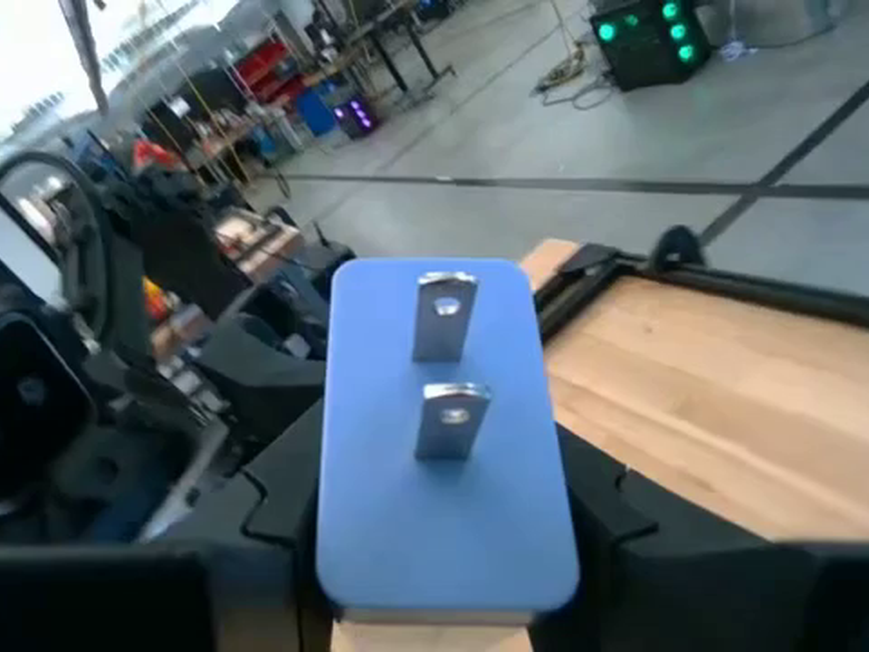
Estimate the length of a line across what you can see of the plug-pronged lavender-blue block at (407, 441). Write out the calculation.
Real size ≈ 2.9 cm
Edges: (323, 441), (558, 441)
Apparent size = 558 - 323 = 235 px
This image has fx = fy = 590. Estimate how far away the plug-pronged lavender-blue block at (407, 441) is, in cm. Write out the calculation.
Distance = focal length * real size / apparent size = 590 * 2.9 / 235 = 7.3 cm
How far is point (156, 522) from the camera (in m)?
0.177
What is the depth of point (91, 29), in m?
4.515
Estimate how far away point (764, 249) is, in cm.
186.1
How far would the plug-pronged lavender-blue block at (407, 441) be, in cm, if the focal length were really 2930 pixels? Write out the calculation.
Distance = focal length * real size / apparent size = 2930 * 2.9 / 235 = 36.2 cm
